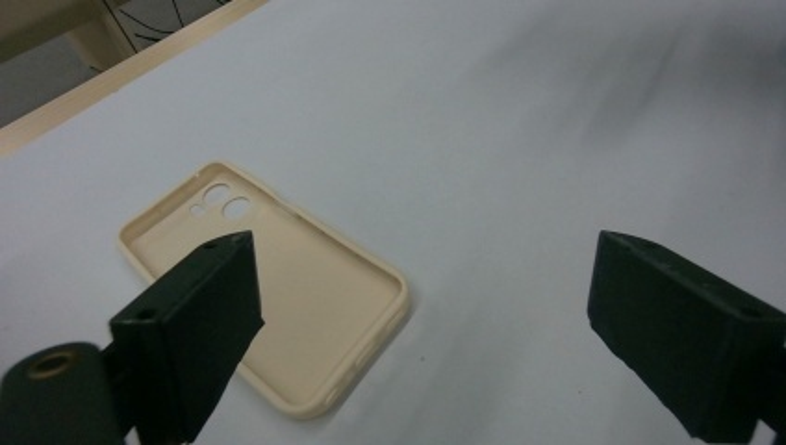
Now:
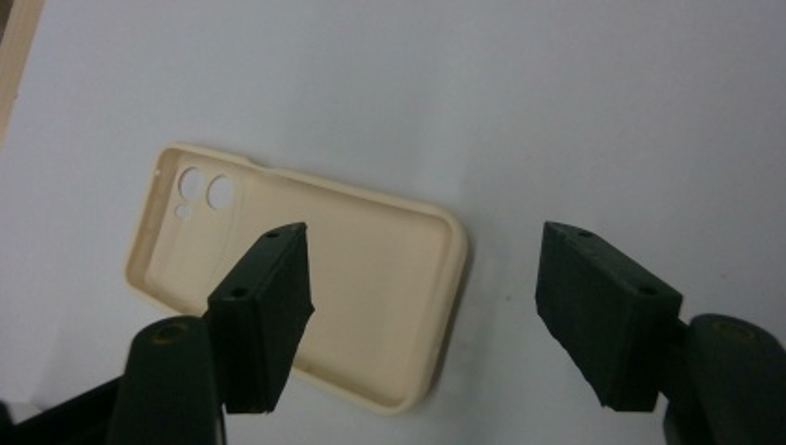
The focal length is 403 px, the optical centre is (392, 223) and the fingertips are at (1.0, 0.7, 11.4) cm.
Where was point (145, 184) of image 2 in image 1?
[178, 180]
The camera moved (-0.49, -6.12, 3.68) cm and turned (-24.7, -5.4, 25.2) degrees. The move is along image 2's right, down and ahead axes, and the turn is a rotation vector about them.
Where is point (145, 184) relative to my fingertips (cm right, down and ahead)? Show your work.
Same point in image 1: (178, 180)
Lens distortion: small
Corrected for the turn = (178, 180) rotated by (24.7, 5.4, -25.2) degrees = (170, 96)
Parallax in y = 96 − 184 = -88 px
Pixels from centre = 96 − 223 = -127 px
Depth = (focal length × move down − pixels from centre × move ahead) ÷ parallax = (403 × (-6.12) − (-127) × 3.68) ÷ (-88) = (-2466.36 − (-467.36)) ÷ (-88) = -1999 ÷ (-88) = 22.7 cm
Right of the camera = (x − centre x) × depth ÷ focal length = (145 − 392) × 22.7 ÷ 403 = -13.9 cm
Down from the camera = (y − centre y) × depth ÷ focal length = (184 − 223) × 22.7 ÷ 403 = -2.2 cm
Offset = (right, down, depth) − fingertips = (-13.9, -2.2, 22.7) − (1.0, 0.7, 11.4) = (-14.9, -2.9, 11.3) cm
Between the fingers? no
